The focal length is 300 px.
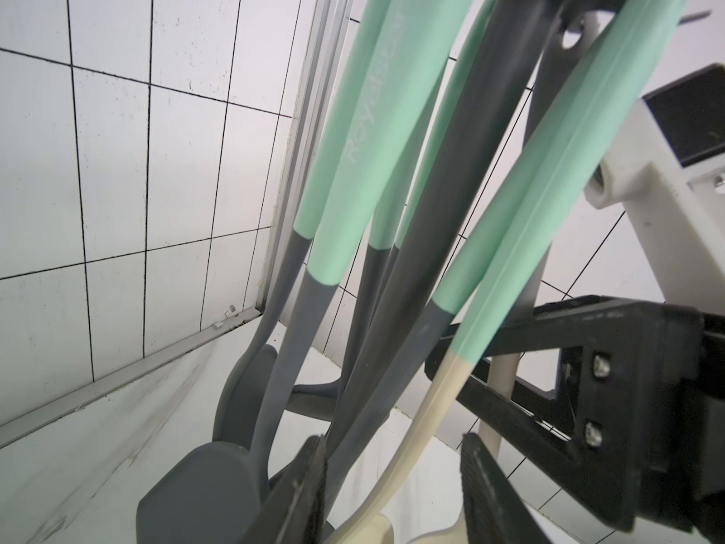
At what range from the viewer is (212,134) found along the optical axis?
37.4 cm

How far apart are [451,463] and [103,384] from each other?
0.423m

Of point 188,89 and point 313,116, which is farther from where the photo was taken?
point 313,116

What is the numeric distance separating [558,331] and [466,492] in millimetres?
58

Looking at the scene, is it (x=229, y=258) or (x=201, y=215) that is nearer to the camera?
(x=201, y=215)

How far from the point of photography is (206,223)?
42.9 centimetres

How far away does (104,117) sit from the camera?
0.283 metres

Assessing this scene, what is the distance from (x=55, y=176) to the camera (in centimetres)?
27.5

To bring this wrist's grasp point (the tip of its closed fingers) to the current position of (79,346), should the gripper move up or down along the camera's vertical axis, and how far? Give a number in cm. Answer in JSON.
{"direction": "down", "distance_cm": 2.5}

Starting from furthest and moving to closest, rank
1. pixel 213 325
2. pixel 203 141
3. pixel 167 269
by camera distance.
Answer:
pixel 213 325 > pixel 167 269 > pixel 203 141

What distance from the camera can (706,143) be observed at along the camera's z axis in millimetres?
93

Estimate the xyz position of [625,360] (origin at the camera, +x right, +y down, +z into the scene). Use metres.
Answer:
(0.079, 0.025, 0.084)

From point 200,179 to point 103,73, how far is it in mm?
128

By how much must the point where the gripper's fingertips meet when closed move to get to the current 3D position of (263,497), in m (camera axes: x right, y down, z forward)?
(-0.057, 0.053, 0.059)

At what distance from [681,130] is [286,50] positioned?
43.1cm

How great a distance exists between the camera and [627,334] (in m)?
0.084

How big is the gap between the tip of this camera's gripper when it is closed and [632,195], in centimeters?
12.3

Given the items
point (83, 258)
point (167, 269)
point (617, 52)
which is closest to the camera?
point (617, 52)

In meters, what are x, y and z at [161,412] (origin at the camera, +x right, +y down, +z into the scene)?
(-0.213, 0.140, 0.345)

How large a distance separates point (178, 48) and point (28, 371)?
327mm

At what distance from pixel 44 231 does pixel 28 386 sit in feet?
0.510

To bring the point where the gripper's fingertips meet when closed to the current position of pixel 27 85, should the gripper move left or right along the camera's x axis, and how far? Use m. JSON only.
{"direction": "left", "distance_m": 0.244}

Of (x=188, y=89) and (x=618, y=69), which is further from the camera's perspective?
(x=188, y=89)

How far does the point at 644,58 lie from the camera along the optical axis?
0.063 m

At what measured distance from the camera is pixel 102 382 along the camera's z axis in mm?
358

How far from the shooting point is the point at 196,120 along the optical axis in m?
0.350

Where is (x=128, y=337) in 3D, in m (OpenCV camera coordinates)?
(-0.288, 0.077, 0.404)
